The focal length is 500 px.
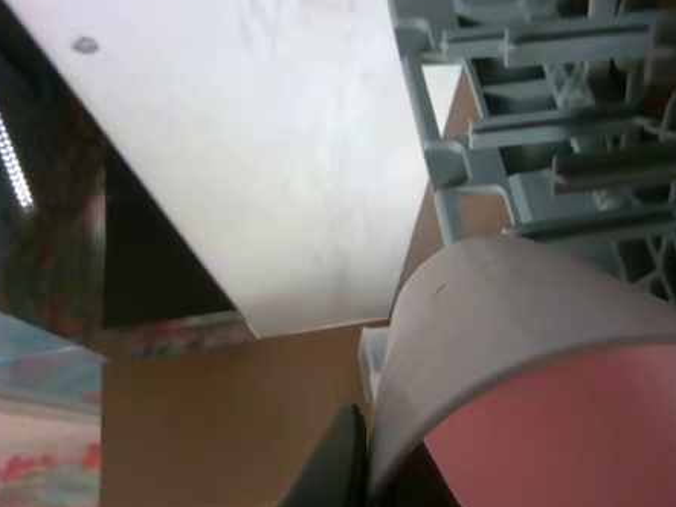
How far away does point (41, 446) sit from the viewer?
2.708 metres

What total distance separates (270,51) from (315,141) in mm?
146

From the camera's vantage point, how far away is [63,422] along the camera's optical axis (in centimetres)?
222.1

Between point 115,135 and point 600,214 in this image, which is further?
point 115,135

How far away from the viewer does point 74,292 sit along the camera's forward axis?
2.899 metres

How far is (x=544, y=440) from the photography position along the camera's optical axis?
0.146m

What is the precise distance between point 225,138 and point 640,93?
42.6 centimetres

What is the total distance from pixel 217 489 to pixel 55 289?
2188mm

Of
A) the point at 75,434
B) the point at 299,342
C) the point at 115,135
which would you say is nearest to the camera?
the point at 115,135

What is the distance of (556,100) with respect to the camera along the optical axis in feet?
0.949

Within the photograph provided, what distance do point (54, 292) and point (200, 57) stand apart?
2.898 metres

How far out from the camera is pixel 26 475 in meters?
2.660

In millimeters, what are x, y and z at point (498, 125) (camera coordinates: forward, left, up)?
(233, -77, 61)

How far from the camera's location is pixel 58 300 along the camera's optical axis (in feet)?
9.434

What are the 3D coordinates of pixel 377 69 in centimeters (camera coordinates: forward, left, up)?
(47.9, -3.9, 17.9)

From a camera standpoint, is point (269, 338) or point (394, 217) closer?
point (394, 217)

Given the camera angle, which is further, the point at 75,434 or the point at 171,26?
the point at 75,434

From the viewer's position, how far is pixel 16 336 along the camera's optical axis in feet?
4.168

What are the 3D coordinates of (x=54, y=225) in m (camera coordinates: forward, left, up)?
(3.076, 1.698, 0.171)

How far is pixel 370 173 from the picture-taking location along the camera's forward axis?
0.657 m

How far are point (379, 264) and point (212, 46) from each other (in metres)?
0.620

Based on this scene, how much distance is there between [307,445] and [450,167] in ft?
3.551

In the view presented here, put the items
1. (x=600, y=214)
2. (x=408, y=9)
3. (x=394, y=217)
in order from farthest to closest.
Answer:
(x=394, y=217), (x=408, y=9), (x=600, y=214)
